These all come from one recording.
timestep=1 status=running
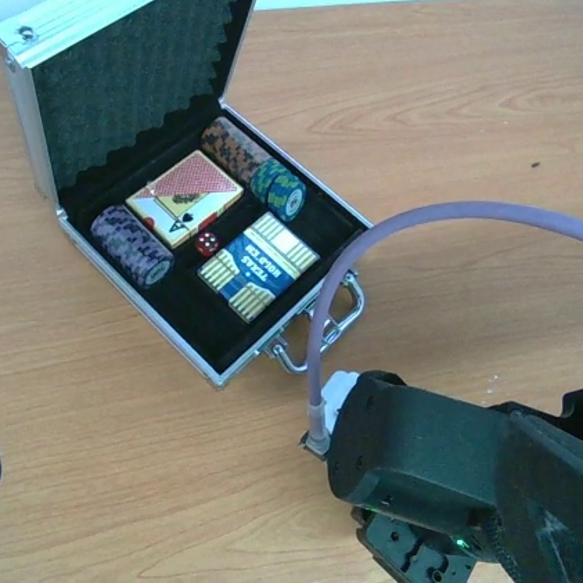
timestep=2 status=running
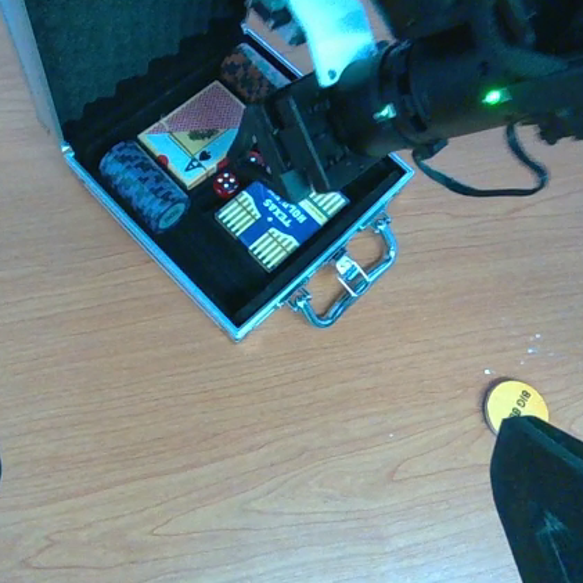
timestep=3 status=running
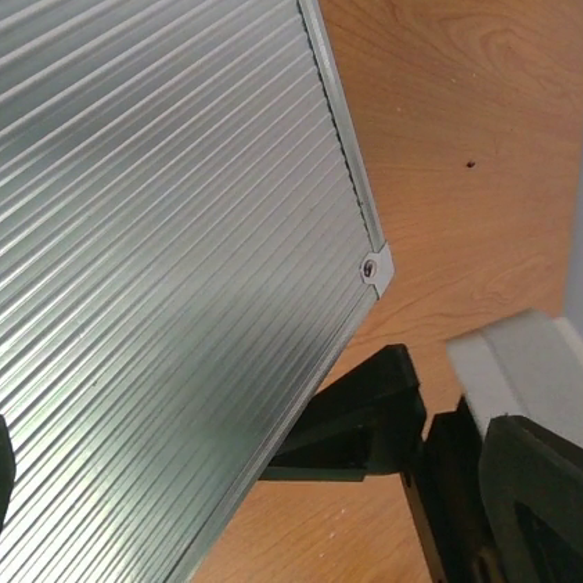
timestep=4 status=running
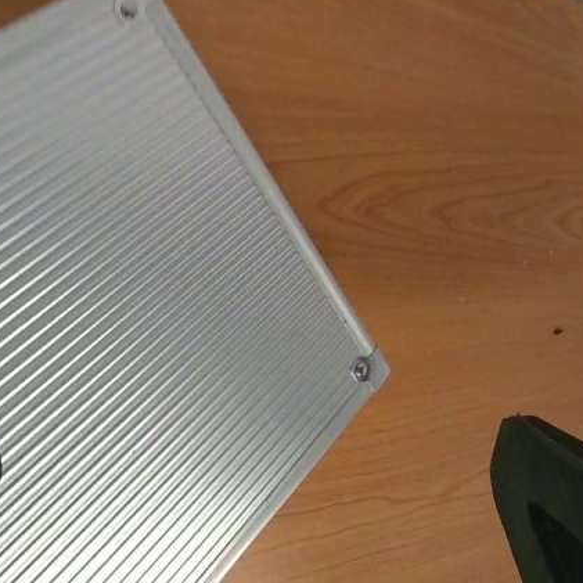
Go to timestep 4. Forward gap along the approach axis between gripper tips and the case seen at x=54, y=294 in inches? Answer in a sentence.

The approach depth from the fingertips to the case seen at x=54, y=294 is about 3.3 in.

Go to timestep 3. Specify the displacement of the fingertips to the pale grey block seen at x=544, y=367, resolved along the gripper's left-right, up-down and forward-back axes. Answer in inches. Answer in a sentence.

The hand-frame displacement from the fingertips to the pale grey block seen at x=544, y=367 is 2.5 in to the right, 0.1 in up and 0.8 in forward.

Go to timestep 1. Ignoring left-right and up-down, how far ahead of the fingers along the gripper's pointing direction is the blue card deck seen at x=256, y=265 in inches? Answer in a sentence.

The forward offset of the blue card deck seen at x=256, y=265 from the gripper's fingertips along the approach axis is 14.1 in.

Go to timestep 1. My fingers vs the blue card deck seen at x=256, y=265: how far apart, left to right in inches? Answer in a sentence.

Centering the tool tip on the blue card deck seen at x=256, y=265 calls for a sideways translation of 0.4 in to the right.

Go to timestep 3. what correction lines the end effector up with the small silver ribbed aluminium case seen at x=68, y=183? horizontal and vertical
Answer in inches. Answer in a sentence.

To aim the arm at the small silver ribbed aluminium case seen at x=68, y=183, jog it 1.4 in to the left and 1.5 in up.

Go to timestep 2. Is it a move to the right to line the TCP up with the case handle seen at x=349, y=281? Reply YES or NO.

YES.

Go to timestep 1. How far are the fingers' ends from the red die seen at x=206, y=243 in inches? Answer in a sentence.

Measured from the fingertips, the red die seen at x=206, y=243 is 15.7 in away.

